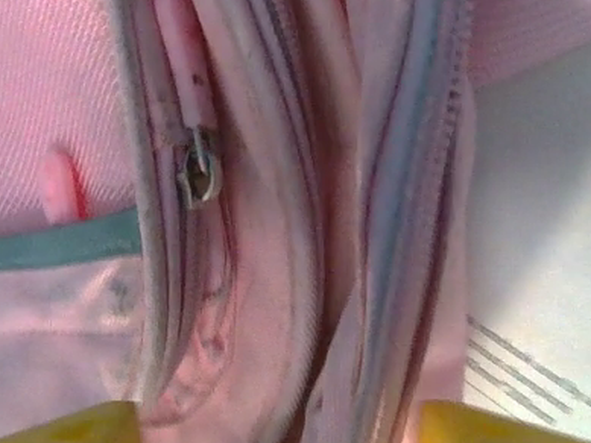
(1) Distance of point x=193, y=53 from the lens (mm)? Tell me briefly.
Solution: The distance between the lens and point x=193, y=53 is 130 mm.
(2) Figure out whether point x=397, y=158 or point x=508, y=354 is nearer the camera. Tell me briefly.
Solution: Depth-wise, of point x=508, y=354 and point x=397, y=158, the nearer is point x=397, y=158.
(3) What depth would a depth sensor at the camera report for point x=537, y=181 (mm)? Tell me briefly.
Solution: The depth at point x=537, y=181 is 130 mm.
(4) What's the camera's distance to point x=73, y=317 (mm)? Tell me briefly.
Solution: The depth at point x=73, y=317 is 158 mm.
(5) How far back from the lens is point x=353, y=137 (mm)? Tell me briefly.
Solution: From the lens, point x=353, y=137 is about 135 mm away.
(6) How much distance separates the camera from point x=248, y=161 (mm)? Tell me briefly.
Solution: The photo places point x=248, y=161 at a depth of 138 mm.
